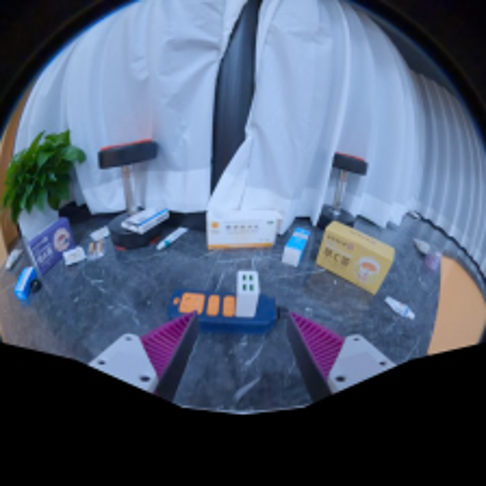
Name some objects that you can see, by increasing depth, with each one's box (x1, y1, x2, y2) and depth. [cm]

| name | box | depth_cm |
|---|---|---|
| small white box | [236, 271, 260, 317] | 24.1 |
| blue power strip | [167, 291, 278, 334] | 26.8 |
| yellow box | [317, 221, 395, 295] | 36.6 |
| black stand | [108, 213, 165, 250] | 41.4 |
| blue white box | [282, 228, 310, 267] | 41.6 |
| small white box | [122, 208, 169, 234] | 41.9 |
| small white box | [206, 210, 282, 250] | 46.0 |
| small white box | [91, 226, 111, 241] | 48.9 |
| white tube | [156, 228, 187, 250] | 50.2 |
| black stand | [317, 206, 356, 230] | 60.0 |

